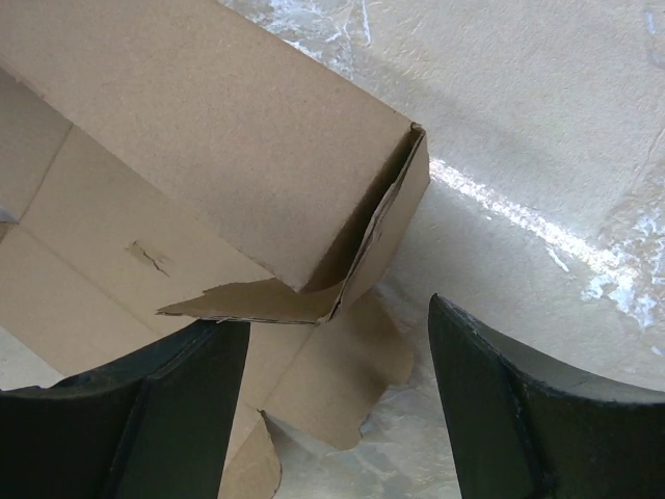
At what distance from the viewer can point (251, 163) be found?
0.100 metres

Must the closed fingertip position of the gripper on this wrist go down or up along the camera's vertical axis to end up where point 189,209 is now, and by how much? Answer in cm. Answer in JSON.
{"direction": "up", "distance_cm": 3.0}

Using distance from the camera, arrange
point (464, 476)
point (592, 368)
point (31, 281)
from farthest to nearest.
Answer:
point (31, 281), point (592, 368), point (464, 476)

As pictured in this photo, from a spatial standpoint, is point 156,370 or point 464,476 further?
point 464,476

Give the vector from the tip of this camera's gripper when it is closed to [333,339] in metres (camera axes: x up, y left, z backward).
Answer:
(-0.022, 0.002, -0.047)

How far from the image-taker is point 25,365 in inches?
9.41

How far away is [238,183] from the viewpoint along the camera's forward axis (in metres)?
0.101

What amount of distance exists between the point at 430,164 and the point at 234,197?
0.107 m

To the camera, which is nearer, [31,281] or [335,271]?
[335,271]

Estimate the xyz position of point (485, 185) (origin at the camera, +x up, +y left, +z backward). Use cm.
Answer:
(3.0, -6.3, -17.7)

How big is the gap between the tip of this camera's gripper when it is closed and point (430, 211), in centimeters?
6.5

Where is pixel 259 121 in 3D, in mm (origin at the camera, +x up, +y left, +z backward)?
(33, 20, -99)

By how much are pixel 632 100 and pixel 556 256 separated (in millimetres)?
68

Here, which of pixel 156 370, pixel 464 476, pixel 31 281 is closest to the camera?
pixel 156 370

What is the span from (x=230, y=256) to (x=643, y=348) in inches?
7.43

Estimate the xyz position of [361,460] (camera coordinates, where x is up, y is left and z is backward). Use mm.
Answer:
(-99, -10, -198)

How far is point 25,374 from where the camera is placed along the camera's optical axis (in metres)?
0.239

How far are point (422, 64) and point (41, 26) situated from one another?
138 millimetres

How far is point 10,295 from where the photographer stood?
23.6 cm

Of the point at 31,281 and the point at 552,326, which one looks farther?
the point at 31,281

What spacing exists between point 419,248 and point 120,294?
0.161 meters

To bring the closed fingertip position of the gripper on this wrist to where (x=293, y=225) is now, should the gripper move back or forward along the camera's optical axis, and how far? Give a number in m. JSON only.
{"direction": "back", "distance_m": 0.052}

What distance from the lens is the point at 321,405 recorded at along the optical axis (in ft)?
0.657

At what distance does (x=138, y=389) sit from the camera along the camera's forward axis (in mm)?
69

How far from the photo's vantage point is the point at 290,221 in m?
0.098

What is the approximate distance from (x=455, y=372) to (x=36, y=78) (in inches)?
5.72

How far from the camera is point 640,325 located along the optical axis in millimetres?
167
